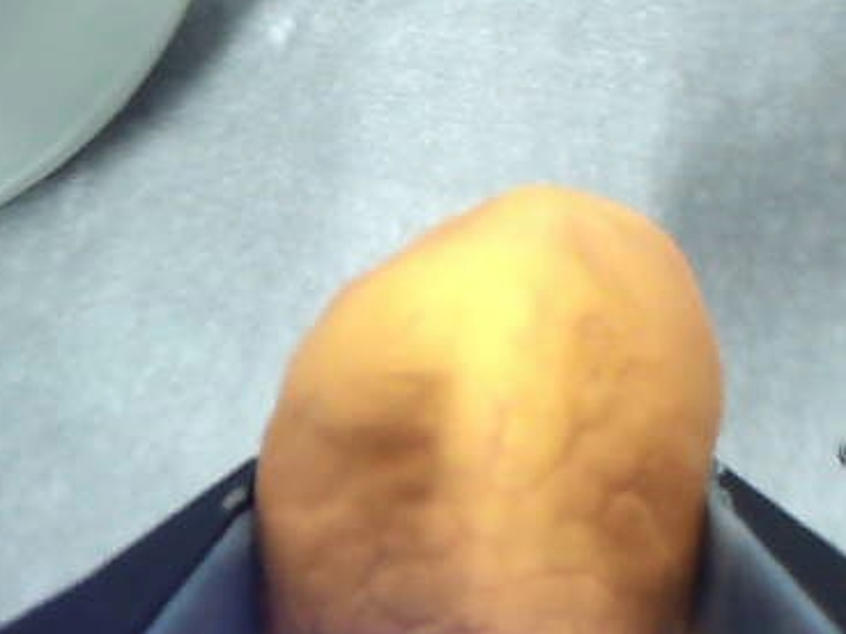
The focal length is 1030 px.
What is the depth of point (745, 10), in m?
0.299
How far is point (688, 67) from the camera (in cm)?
30.0
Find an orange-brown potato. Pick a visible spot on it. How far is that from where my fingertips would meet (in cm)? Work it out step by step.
Where the fingertips would meet: pixel (479, 486), depth: about 13.4 cm
Orange-brown potato: pixel (490, 439), depth: about 9.7 cm
Forward = object depth - fingertip depth = 9.7 - 13.4 = -3.7 cm
Right of the fingertips: about 0.1 cm
Down from the fingertips: about -1.1 cm
Straight-line distance = sqrt(forward^2 + right^2 + down^2) = sqrt((-3.7)^2 + 0.1^2 + (-1.1)^2) = 3.9 cm
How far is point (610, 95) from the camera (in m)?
0.302
